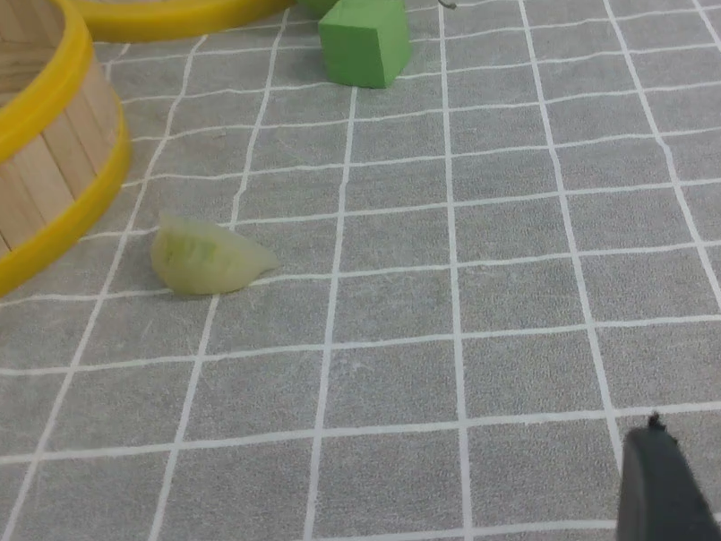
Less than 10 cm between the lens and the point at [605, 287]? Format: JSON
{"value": false}
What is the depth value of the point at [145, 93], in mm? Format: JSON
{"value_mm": 481}
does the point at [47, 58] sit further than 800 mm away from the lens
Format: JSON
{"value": false}
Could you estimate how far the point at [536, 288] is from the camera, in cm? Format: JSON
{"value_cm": 31.7}
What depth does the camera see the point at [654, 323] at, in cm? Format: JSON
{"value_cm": 29.5}
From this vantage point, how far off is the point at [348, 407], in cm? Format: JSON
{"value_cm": 28.7}
